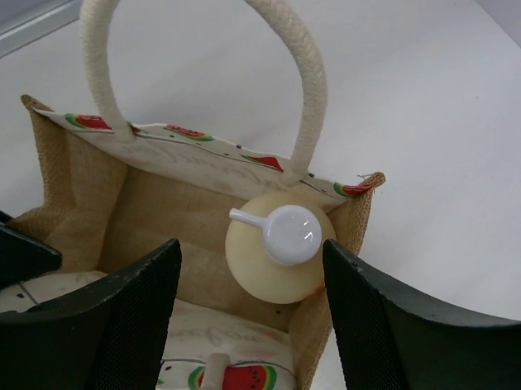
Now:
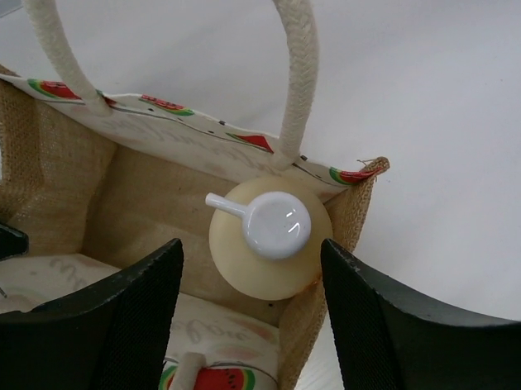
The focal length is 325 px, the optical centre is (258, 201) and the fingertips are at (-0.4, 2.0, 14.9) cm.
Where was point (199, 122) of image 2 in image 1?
[217, 146]
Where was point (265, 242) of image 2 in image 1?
[285, 249]
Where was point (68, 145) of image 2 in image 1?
[91, 169]
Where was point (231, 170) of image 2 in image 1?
[238, 187]
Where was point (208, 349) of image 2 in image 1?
[230, 350]
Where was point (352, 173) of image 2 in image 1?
[354, 187]
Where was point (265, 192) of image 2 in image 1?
[280, 205]
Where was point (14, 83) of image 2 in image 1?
[50, 117]
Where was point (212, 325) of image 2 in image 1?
[228, 330]
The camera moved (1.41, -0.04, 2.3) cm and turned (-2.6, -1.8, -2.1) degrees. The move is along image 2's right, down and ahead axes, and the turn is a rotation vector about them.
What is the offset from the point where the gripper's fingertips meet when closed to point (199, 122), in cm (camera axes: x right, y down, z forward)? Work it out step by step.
Same point in image 1: (217, 146)
Lens distortion: small
With the camera's turn undone = (217, 146) rotated by (2.6, 1.8, 2.1) degrees = (229, 130)
Shift in x = 229 - 199 = 30 px
Pixels from centre = 229 - 258 = -29 px
Depth = (focal length * move right - pixels from centre * move ahead) / shift = (325 * 1.41 - (-29) * 2.3) / 30 = (458.25 - (-66.7)) / 30 = 524.95 / 30 = 17.5 cm
Right of the camera = (x - centre x) * depth / focal length = (199 - 258) * 17.5 / 325 = -3.2 cm
Down from the camera = (y - centre y) * depth / focal length = (122 - 201) * 17.5 / 325 = -4.3 cm
From the fingertips = (right, down, depth) - fingertips = (-3.2, -4.3, 17.5) - (-0.4, 2.0, 14.9) = (-2.8, -6.3, 2.6) cm
Between the fingers? no
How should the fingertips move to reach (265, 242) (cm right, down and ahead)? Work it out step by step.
Same point in image 1: (285, 249)
Lens distortion: small
With the camera's turn undone = (285, 249) rotated by (2.6, 1.8, 2.1) degrees = (294, 235)
Shift in x = 294 - 265 = 29 px
Pixels from centre = 294 - 258 = 36 px
Depth = (focal length * move right - pixels from centre * move ahead) / shift = (325 * 1.41 - 36 * 2.3) / 29 = (458.25 - 82.8) / 29 = 375.45 / 29 = 12.9 cm
Right of the camera = (x - centre x) * depth / focal length = (265 - 258) * 12.9 / 325 = 0.3 cm
Down from the camera = (y - centre y) * depth / focal length = (242 - 201) * 12.9 / 325 = 1.6 cm
From the fingertips = (right, down, depth) - fingertips = (0.3, 1.6, 12.9) - (-0.4, 2.0, 14.9) = (0.7, -0.4, -2.0) cm
Between the fingers? maybe
